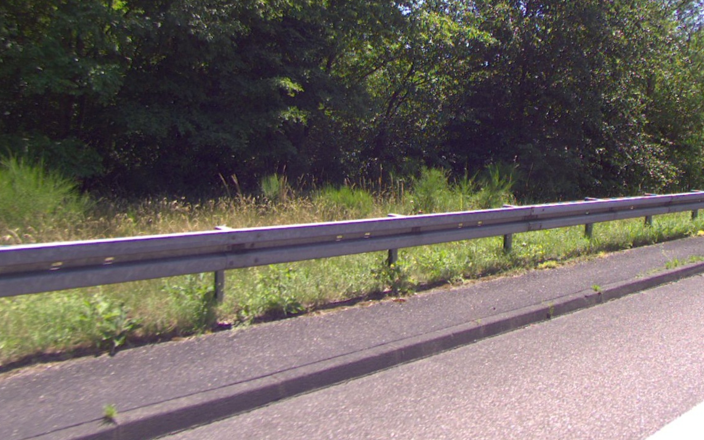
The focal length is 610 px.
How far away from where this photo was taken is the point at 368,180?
16.6 metres

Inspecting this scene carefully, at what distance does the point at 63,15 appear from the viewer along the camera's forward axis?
9.79 m

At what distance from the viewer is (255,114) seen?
12358mm

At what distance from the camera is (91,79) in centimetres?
973

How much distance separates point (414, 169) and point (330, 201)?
4.32 m

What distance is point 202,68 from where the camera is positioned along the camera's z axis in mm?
14102

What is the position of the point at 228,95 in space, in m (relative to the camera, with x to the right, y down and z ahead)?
(-2.63, -2.54, 12.83)

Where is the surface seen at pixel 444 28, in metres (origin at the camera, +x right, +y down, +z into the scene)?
(2.11, -4.19, 13.58)

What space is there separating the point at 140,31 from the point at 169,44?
60 centimetres

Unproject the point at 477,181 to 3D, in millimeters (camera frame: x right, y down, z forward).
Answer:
(3232, -964, 15667)

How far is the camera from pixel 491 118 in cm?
1838

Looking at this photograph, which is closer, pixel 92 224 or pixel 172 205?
pixel 92 224

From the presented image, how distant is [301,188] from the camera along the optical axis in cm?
1384

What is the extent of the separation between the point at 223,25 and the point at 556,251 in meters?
6.92

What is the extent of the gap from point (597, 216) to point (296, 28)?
7912 millimetres

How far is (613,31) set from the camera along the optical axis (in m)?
17.3

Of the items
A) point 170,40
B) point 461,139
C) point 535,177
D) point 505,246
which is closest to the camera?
point 505,246

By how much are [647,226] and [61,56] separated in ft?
32.4

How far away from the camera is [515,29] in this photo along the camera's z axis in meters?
15.6

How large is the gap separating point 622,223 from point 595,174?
8.76 m

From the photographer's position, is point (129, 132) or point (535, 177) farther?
point (535, 177)

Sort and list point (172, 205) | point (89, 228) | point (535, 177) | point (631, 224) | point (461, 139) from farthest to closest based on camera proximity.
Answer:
point (461, 139) → point (535, 177) → point (172, 205) → point (631, 224) → point (89, 228)

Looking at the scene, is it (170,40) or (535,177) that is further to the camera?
(535,177)
